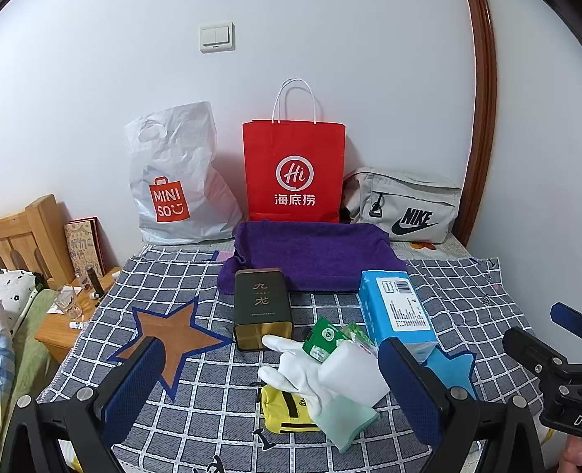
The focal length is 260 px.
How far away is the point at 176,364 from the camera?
0.299m

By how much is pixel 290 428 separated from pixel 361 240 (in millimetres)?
461

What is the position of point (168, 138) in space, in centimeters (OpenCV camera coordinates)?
(-23.3, -20.1, 43.3)

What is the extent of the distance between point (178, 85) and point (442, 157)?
2.608ft

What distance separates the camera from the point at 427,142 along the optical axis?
2.162ft

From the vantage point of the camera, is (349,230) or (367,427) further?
(349,230)

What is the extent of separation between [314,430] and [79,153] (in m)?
0.935

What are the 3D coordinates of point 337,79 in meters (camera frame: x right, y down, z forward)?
(0.129, -0.416, 0.572)

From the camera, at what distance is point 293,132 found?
0.527 m

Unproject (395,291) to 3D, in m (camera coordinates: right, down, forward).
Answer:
(0.168, 0.084, 0.375)

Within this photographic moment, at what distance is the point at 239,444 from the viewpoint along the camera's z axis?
21.0 centimetres

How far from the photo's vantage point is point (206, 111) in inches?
17.70

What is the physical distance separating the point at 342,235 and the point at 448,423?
574 mm

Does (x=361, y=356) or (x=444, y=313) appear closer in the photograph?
(x=361, y=356)

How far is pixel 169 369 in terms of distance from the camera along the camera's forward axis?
29.0cm

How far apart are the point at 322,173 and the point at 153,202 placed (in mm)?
384

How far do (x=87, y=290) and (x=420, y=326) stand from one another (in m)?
0.917

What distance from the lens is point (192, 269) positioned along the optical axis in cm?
49.6

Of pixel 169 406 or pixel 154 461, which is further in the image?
pixel 169 406

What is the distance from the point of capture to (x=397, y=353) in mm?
90

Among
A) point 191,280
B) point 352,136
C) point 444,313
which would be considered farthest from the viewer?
point 352,136

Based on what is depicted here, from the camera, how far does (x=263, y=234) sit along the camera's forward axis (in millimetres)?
599

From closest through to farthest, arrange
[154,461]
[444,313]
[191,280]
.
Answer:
[154,461]
[444,313]
[191,280]
